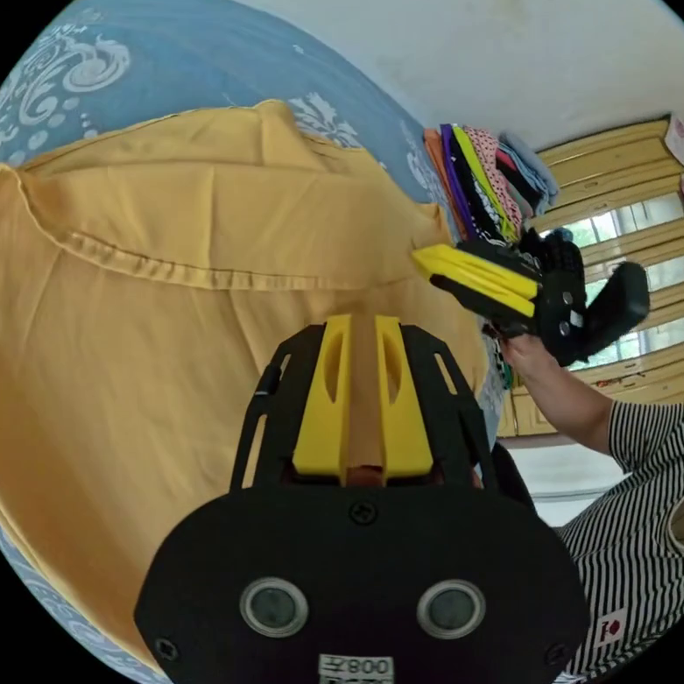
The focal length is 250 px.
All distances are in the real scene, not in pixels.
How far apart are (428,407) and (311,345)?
0.053 meters

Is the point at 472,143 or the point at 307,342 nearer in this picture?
the point at 307,342

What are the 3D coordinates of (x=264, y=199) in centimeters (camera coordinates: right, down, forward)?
(-5.4, -9.5, 14.5)

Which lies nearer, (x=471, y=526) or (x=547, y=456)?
(x=471, y=526)

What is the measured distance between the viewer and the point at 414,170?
0.434 m

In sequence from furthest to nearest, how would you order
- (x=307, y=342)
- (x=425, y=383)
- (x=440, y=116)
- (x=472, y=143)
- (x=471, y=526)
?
(x=440, y=116) > (x=472, y=143) > (x=307, y=342) > (x=425, y=383) > (x=471, y=526)

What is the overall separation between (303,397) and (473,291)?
0.149 meters

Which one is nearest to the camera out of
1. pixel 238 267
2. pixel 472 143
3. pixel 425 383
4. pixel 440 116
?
pixel 425 383

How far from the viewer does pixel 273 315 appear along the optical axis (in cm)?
14.9

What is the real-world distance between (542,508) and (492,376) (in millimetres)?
1843

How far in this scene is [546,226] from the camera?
0.960 metres

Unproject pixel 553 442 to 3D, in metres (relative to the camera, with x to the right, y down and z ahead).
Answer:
(1.402, 0.714, 1.198)

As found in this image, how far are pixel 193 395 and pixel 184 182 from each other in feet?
0.392

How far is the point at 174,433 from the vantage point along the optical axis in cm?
10.1

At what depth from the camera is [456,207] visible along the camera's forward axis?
56.3cm

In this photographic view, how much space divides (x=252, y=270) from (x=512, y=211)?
671 millimetres

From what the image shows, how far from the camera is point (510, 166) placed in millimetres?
747

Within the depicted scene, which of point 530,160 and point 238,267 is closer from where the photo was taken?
point 238,267

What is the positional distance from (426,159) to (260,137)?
585 millimetres

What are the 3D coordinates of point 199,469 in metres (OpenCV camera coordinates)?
(-0.073, 0.065, 0.105)

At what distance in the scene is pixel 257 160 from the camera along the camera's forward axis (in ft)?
0.484

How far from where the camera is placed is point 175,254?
10.8cm

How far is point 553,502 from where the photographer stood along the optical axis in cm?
119.0
